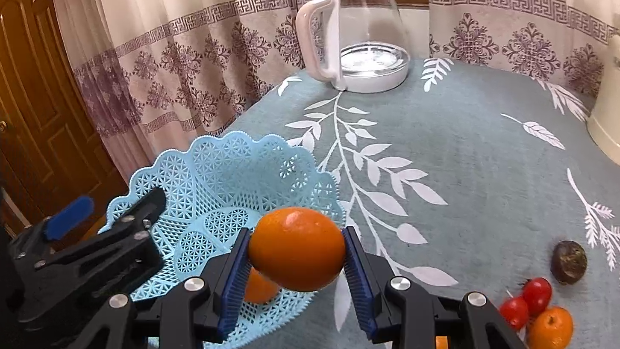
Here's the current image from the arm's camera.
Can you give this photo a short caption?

Gripper holding a fruit above a table

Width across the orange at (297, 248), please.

About 3.9 centimeters.

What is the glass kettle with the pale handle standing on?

The cloth-covered table

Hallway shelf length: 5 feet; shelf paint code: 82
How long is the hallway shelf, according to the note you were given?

5 feet

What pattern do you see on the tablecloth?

It has white leafy sprigs on a grey-green background.

